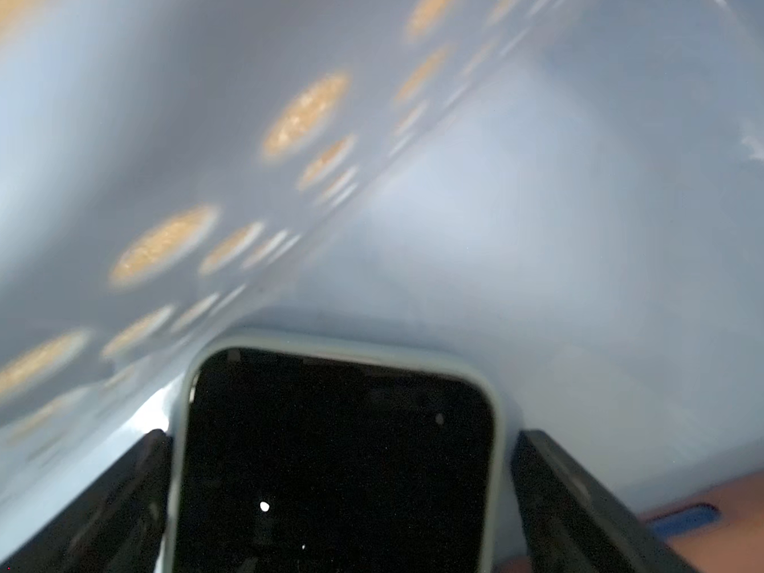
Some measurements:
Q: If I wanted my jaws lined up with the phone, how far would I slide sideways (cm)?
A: 0.3 centimeters left.
